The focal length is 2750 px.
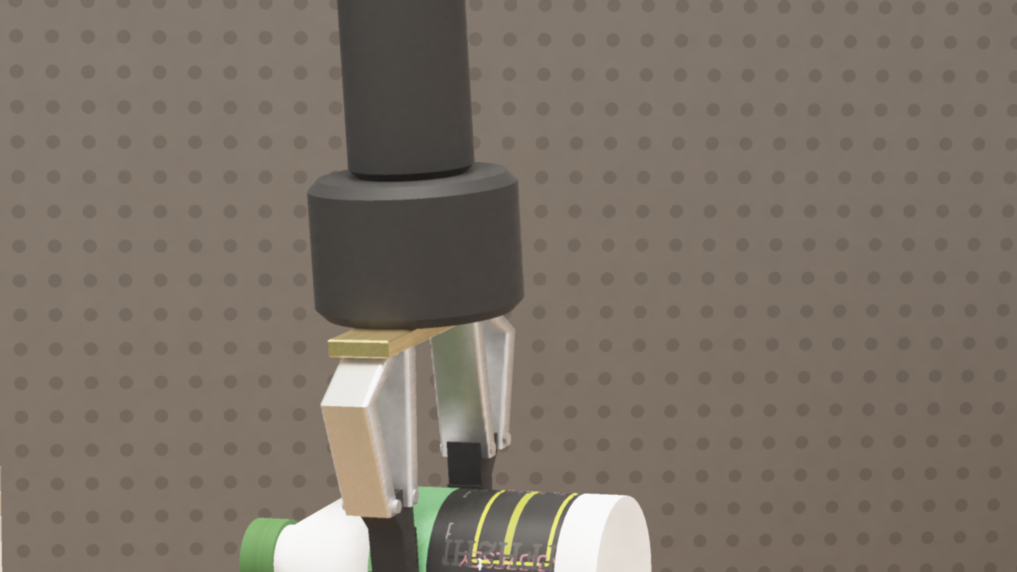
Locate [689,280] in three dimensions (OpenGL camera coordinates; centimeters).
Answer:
(23.4, 0.8, -356.7)

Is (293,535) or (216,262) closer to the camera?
(293,535)

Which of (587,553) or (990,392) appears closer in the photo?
(587,553)

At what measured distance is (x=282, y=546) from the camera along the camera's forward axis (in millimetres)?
1000

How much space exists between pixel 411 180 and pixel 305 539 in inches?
5.53

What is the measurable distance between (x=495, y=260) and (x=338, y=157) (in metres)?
2.553

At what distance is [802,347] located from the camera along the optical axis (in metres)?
3.601

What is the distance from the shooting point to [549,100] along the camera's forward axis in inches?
137.94

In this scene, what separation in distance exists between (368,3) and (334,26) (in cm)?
253.6

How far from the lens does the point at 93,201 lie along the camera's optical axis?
345.9 cm

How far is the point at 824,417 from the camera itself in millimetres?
3622

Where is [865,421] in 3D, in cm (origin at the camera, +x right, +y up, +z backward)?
(47.1, -17.9, -363.0)

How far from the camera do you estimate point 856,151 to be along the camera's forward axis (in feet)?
11.689

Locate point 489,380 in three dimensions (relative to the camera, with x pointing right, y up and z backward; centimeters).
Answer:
(-0.7, -3.5, -102.8)

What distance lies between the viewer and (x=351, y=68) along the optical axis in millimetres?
946

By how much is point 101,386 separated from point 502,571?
260.5 cm

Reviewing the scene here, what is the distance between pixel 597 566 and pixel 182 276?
102.04 inches

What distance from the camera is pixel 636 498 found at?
361.2cm

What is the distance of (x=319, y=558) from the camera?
979 mm

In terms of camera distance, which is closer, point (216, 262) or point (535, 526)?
point (535, 526)

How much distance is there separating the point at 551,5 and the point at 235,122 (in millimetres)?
425
